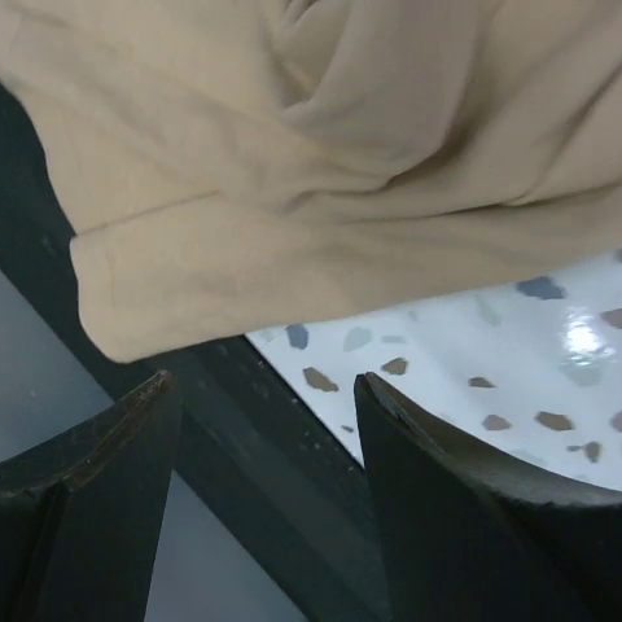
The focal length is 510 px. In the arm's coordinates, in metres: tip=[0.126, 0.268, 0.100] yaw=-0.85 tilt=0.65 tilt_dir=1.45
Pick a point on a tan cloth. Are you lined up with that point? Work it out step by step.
Tan cloth: at (264, 162)
Spot straight below the gripper: (360, 287)
Error right in the image ≈ -0.044 m
Error up in the image ≈ 0.051 m
Image right, in the arm's axes = (cos(yaw), sin(yaw)) = (cos(-0.85), sin(-0.85)) = (0.660, -0.751)
Image up, in the arm's axes = (-sin(yaw), cos(yaw)) = (0.751, 0.660)
Move = error right · image right + error up · image up = -0.044 · (0.660, -0.751) + 0.051 · (0.751, 0.660) = (0.009, 0.067) m
Goal = tip + move = (0.126, 0.268) + (0.009, 0.067) = (0.135, 0.335) m
Distance to move = √(0.009² + 0.067²) = 0.068 m
Lined up (within 0.02 m)? 0.068 ≥ 0.02, so no
